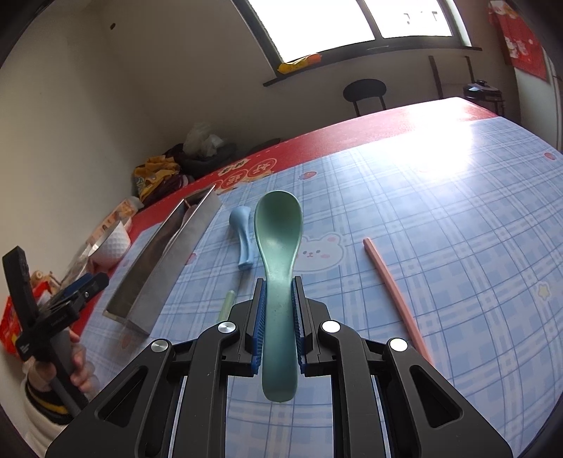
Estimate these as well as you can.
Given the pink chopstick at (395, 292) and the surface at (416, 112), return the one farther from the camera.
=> the surface at (416, 112)
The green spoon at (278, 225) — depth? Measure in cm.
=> 15.8 centimetres
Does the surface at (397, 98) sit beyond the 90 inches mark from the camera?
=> no
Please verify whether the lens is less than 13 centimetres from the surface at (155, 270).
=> no
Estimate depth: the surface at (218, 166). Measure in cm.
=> 109.3 centimetres
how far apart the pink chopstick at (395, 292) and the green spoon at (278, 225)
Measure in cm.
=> 9.8 centimetres
